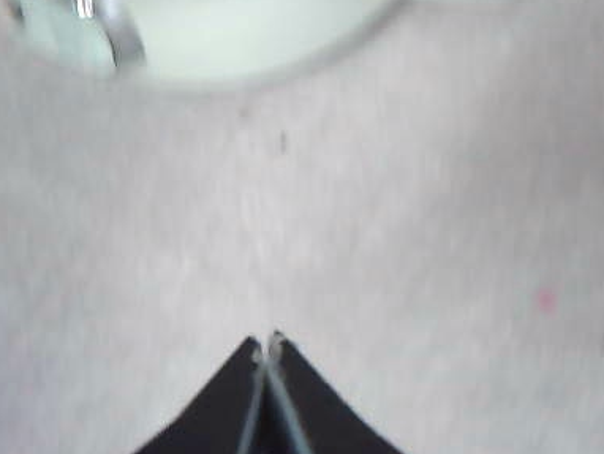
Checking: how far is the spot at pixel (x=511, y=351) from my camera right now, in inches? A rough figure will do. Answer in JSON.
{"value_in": 15}
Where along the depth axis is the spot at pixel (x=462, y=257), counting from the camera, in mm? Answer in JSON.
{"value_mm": 375}
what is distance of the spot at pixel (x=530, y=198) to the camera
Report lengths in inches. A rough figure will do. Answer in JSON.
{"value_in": 15}
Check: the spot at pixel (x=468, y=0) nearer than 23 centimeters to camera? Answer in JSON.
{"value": false}
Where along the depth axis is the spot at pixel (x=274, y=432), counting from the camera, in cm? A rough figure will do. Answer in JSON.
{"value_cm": 11}
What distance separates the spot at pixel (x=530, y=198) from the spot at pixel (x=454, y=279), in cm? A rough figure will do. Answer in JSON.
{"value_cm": 6}
